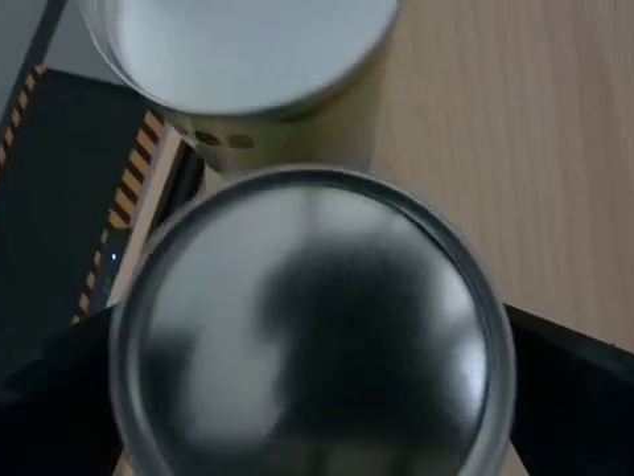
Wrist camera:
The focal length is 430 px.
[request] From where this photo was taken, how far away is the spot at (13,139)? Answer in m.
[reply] around 1.286 m
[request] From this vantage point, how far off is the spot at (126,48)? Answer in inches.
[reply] around 3.2 in
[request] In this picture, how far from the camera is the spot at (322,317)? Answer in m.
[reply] around 0.071 m
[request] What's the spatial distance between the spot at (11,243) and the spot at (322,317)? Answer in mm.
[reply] around 1486 mm
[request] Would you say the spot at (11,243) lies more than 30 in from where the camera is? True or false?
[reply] true
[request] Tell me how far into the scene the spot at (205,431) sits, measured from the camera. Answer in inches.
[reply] around 2.6 in
